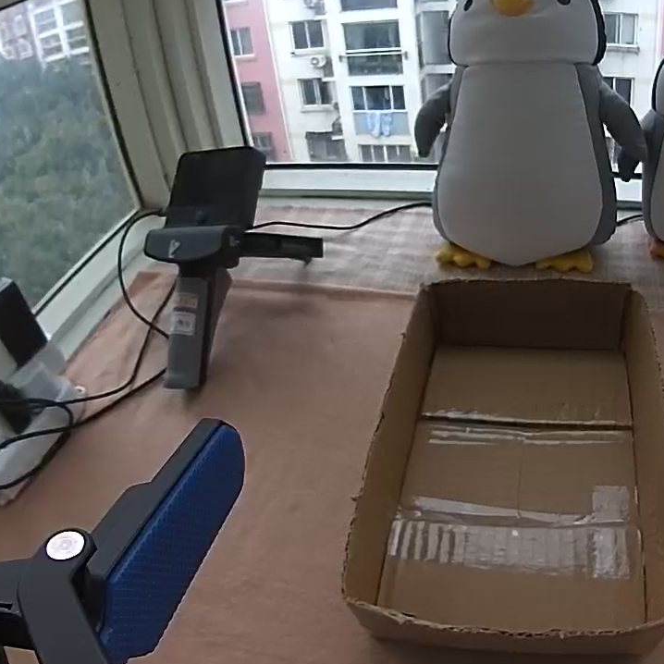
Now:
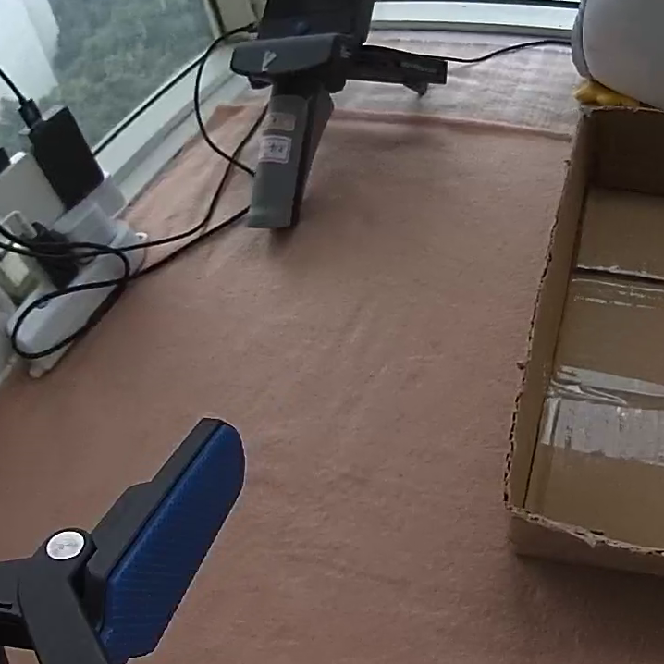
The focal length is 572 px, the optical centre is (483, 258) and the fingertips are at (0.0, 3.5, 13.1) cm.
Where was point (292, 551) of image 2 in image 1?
[208, 639]
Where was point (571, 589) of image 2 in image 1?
[416, 663]
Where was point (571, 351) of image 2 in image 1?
[414, 483]
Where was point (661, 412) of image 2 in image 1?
[485, 528]
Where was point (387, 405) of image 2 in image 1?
[275, 530]
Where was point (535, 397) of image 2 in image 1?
[379, 520]
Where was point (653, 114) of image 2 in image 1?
[482, 282]
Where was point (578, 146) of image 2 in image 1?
[416, 316]
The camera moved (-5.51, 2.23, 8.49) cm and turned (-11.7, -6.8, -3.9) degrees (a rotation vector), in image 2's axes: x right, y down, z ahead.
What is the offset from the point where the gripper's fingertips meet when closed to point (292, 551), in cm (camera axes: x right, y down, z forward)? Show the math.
Match in image 1: (208, 639)
Lens distortion: too large to triangulate
Depth ~ 23.0 cm
Right of the camera ~ -8.8 cm
Down from the camera ~ 13.6 cm
Offset = (right, down, depth) - fingertips = (-8.8, 13.6, 23.0) - (0.0, 3.5, 13.1) = (-8.8, 10.1, 9.9) cm
Would closing now pinch that exact spot? no
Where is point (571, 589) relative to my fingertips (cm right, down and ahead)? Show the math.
Match in image 1: (416, 663)
Lens distortion: too large to triangulate
Depth ~ 21.3 cm
Right of the camera ~ 3.8 cm
Down from the camera ~ 14.1 cm
Offset = (right, down, depth) - fingertips = (3.8, 14.1, 21.3) - (0.0, 3.5, 13.1) = (3.8, 10.6, 8.2) cm
Would closing now pinch that exact spot? no
